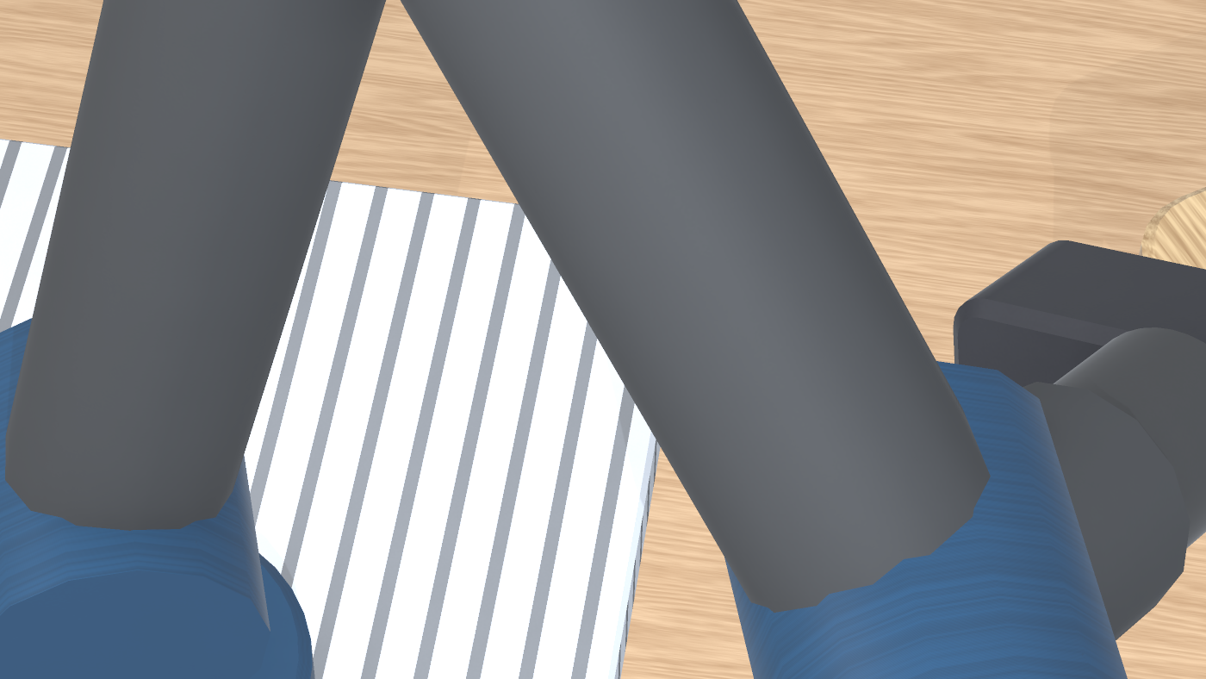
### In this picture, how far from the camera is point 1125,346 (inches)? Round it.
about 35 in

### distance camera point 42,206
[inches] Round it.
about 48 in

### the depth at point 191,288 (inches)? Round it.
about 35 in

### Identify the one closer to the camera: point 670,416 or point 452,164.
point 670,416

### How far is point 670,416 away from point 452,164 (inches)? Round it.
about 65 in

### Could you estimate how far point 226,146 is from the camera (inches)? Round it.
about 33 in

